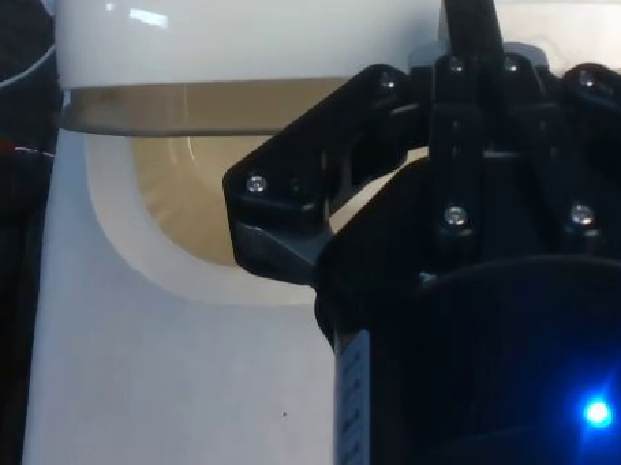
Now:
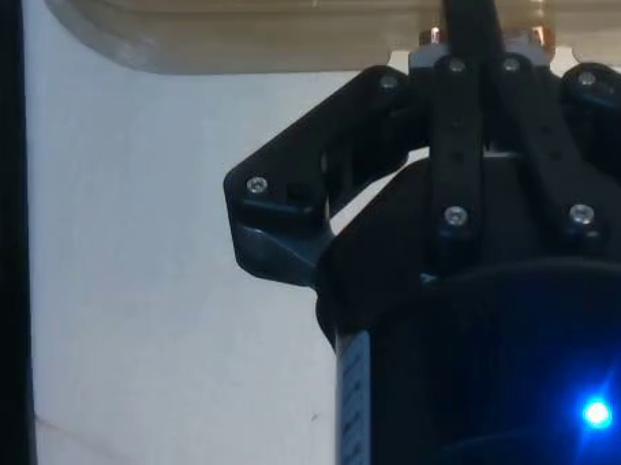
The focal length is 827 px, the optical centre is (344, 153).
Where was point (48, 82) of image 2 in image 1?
[58, 328]
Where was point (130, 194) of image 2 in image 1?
[125, 439]
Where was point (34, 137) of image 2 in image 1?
[38, 382]
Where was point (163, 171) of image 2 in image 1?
[158, 414]
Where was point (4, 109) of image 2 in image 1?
out of view
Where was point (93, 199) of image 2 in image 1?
[88, 446]
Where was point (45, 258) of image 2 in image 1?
out of view
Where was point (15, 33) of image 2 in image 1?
[10, 297]
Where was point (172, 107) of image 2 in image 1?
[172, 349]
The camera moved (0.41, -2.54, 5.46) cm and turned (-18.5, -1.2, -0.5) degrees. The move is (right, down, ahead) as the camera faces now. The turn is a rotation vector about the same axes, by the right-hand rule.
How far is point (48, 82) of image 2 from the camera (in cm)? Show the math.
In image 1: (58, 328)
Lens distortion: small
Corrected for the turn = (58, 328) rotated by (18.5, 1.2, 0.5) degrees = (81, 55)
Shift in x = 81 - 48 = 33 px
Pixels from centre = 81 - 344 = -263 px
Depth = (focal length * move right - pixels from centre * move ahead) / shift = (827 * 0.41 - (-263) * 5.46) / 33 = (339.07 - (-1435.98)) / 33 = 1775.05 / 33 = 53.8 cm
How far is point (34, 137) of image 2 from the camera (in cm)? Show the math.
In image 1: (38, 382)
Lens distortion: small
Corrected for the turn = (38, 382) rotated by (18.5, 1.2, 0.5) degrees = (67, 106)
Shift in x = 67 - 34 = 33 px
Pixels from centre = 67 - 344 = -277 px
Depth = (focal length * move right - pixels from centre * move ahead) / shift = (827 * 0.41 - (-277) * 5.46) / 33 = (339.07 - (-1512.42)) / 33 = 1851.49 / 33 = 56.1 cm
